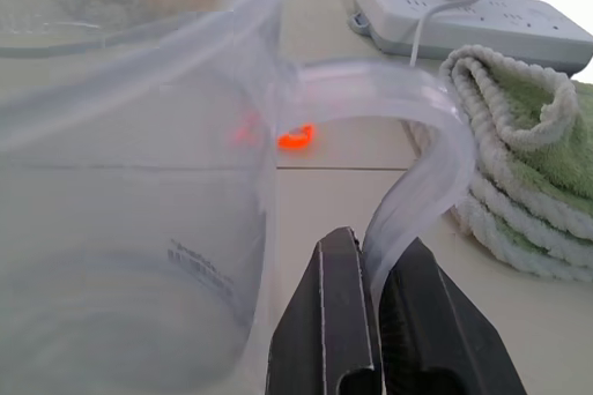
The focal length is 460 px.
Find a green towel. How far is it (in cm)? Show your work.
Pixel: (573, 188)
Edges: (559, 73), (559, 276)
Size in the image = 276 - 73 = 203 px
Real size ≈ 9.0 cm
Depth = focal length · real size / size in the image = 460 · 9.0 / 203 = 20.4 cm
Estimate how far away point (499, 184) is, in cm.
20.4
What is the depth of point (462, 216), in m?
0.20
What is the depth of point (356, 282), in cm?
7.0
